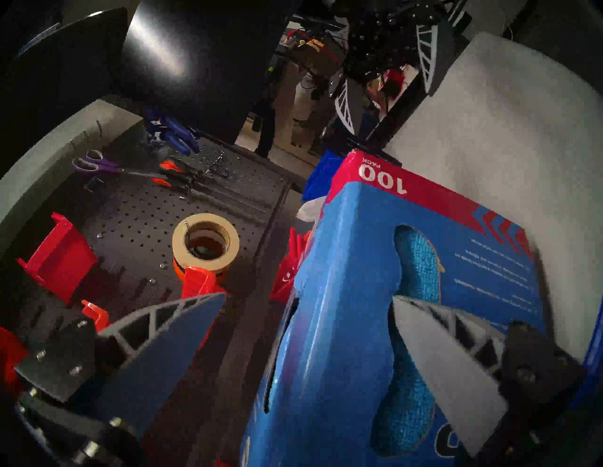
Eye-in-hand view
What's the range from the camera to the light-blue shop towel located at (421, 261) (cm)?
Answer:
12.2 cm
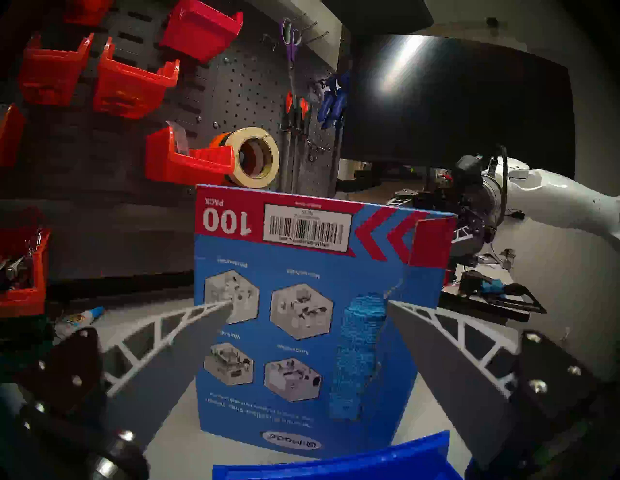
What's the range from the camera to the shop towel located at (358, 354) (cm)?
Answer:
16.8 cm
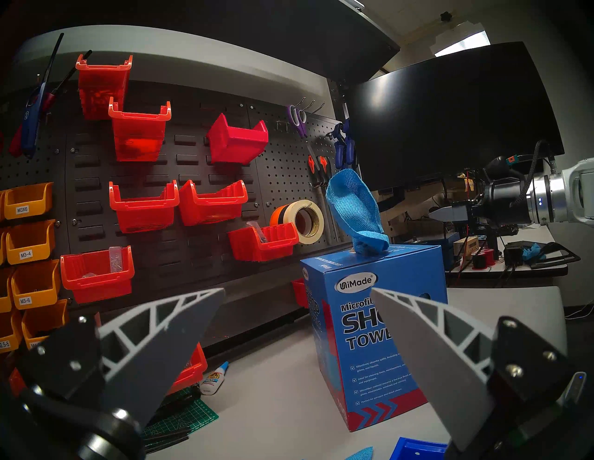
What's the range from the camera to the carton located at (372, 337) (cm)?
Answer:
28.3 cm
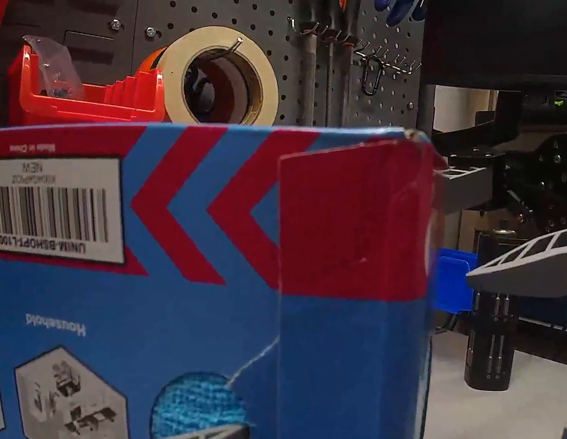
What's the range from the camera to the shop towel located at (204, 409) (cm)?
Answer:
10.7 cm
